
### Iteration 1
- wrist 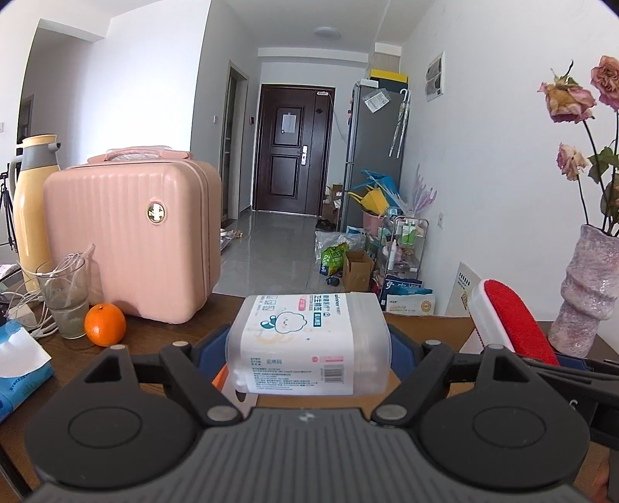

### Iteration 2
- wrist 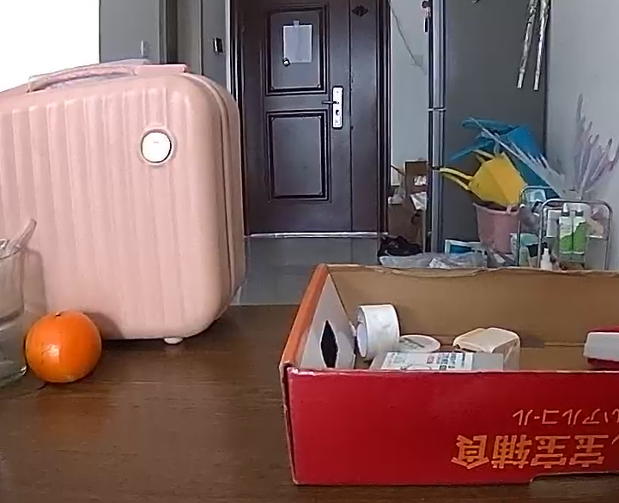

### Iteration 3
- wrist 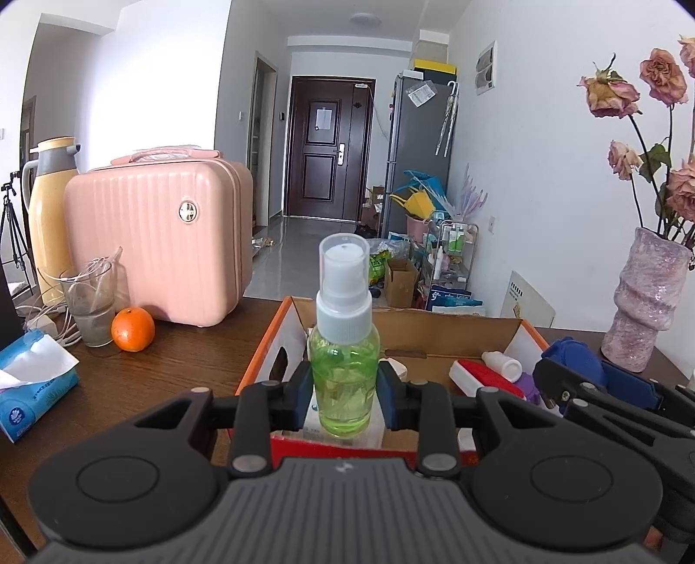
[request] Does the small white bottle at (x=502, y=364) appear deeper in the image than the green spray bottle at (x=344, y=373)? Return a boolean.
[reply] true
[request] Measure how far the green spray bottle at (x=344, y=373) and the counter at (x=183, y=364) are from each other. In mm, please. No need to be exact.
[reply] about 325 mm
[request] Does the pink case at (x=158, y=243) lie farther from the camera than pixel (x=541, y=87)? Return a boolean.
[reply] false
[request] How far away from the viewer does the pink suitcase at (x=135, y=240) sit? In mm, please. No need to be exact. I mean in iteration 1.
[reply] about 340 mm
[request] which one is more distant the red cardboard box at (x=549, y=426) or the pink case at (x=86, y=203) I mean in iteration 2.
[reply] the pink case
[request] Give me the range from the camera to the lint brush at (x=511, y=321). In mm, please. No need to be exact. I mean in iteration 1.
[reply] about 163 mm
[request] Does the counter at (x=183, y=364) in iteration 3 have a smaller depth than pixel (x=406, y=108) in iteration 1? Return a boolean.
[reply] true
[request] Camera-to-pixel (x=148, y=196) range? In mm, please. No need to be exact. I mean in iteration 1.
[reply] about 319 mm
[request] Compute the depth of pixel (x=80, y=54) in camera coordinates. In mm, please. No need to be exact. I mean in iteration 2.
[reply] about 2668 mm
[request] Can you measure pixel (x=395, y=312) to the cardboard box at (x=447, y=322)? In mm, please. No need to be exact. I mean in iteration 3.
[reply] about 73 mm
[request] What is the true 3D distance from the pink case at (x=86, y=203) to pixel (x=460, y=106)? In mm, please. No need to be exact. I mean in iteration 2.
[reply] about 2725 mm
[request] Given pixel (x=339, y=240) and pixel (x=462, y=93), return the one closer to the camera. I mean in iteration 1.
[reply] pixel (x=462, y=93)
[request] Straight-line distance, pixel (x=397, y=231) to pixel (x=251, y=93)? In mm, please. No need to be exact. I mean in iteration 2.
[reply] about 1564 mm
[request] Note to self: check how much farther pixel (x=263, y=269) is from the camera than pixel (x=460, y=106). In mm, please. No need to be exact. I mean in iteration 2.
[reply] about 993 mm
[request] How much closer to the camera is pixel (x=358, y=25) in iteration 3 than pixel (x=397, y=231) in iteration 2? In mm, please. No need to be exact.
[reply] 1450 mm
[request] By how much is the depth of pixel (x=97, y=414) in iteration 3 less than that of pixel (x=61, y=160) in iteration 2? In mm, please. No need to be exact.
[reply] 264 mm
